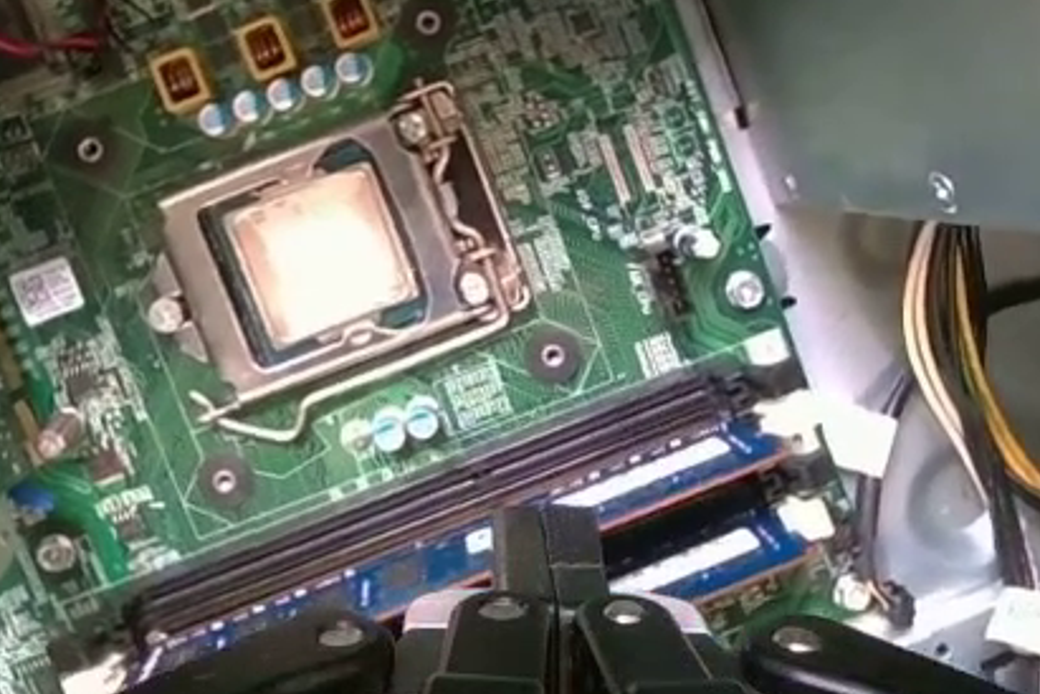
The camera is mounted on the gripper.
**Question:** Does the right half of the photo contain more or less of the motherboard at (264, 173) than the left half?
**Answer:** less

**Question:** Of two statements, 'the processor socket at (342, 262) is left of the centre' and 'the processor socket is right of the centre', which is true, the first or the second?
**Answer:** the first

**Question:** After exchanging the two side halves of this picture, would the right half contain the part of the motherboard at (264, 173)?
**Answer:** yes

**Question:** Reading the photo right to left like a line of Arabic text, do you come to the processor socket before or after the photo's centre?
**Answer:** after

